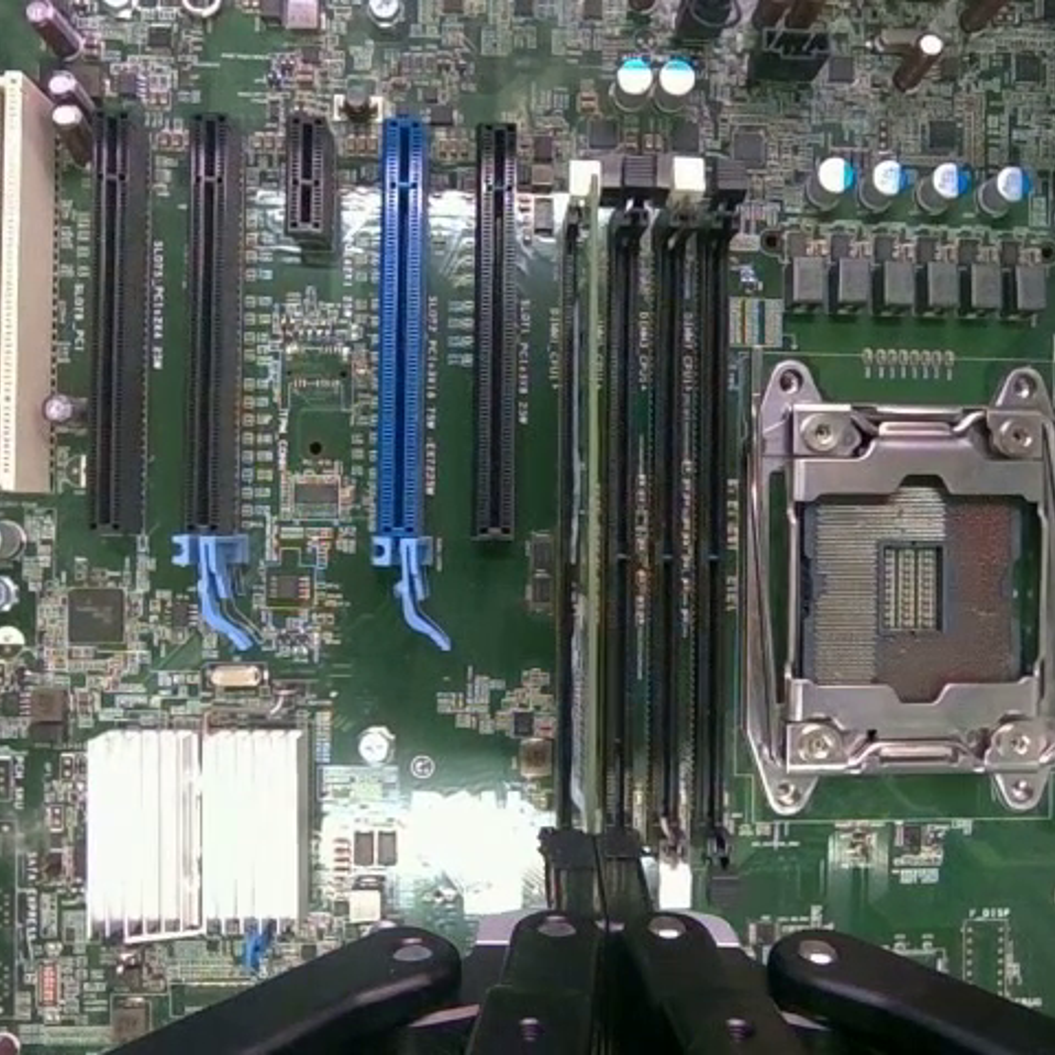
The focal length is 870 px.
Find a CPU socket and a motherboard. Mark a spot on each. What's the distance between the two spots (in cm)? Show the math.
CPU socket: pixel (917, 642), depth ≈ 19.8 cm
Motherboard: pixel (429, 434), depth ≈ 19.4 cm
Difference in the image plane ≈ 12.1 cm
Depth difference = 19.8 − 19.4 = 0.4 cm
Distance = √(difference in the image plane² + depth difference²) = √(12.1² + 0.4²) = 12.1 cm
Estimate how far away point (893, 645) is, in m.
0.197
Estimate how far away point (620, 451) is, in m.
0.195
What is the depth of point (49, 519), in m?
0.189
